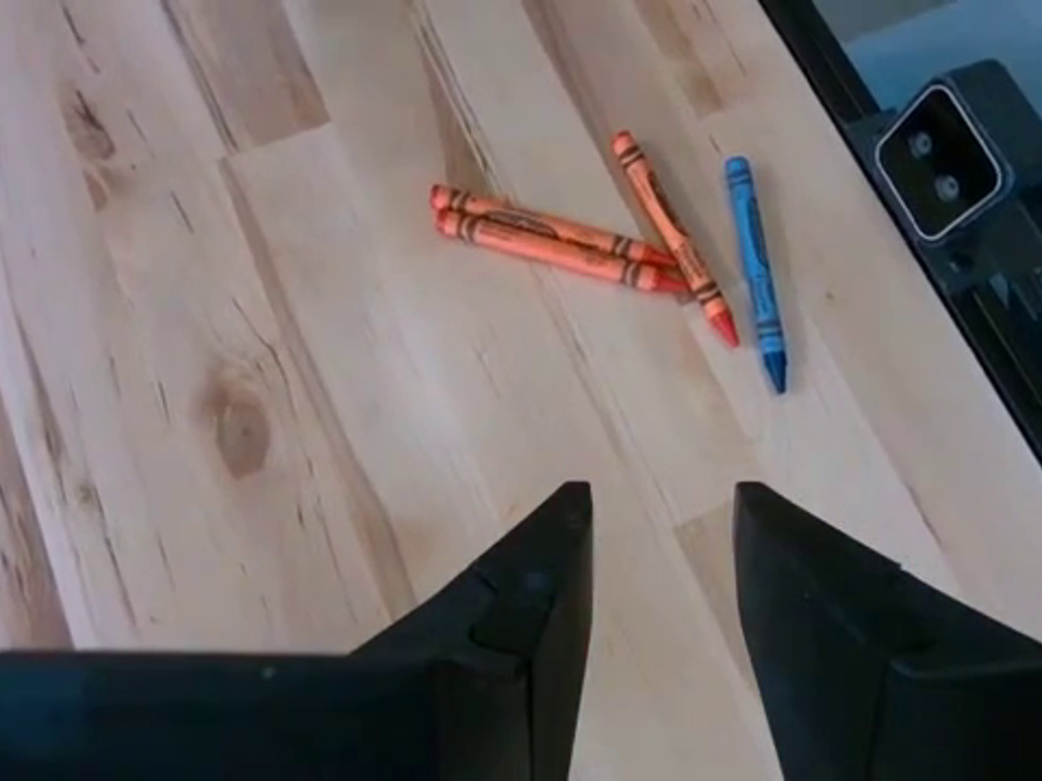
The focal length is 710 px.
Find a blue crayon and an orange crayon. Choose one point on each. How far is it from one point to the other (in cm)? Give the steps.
Blue crayon: pixel (739, 170), depth: about 26.7 cm
Orange crayon: pixel (474, 228), depth: about 25.2 cm
Difference across the image: about 10.1 cm
Depth difference = 26.7 - 25.2 = 1.5 cm
Total distance = sqrt(difference across the image^2 + depth difference^2) = sqrt(10.1^2 + 1.5^2) = 10.2 cm
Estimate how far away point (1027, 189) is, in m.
0.24
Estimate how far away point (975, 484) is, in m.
0.25
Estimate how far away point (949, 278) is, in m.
0.27
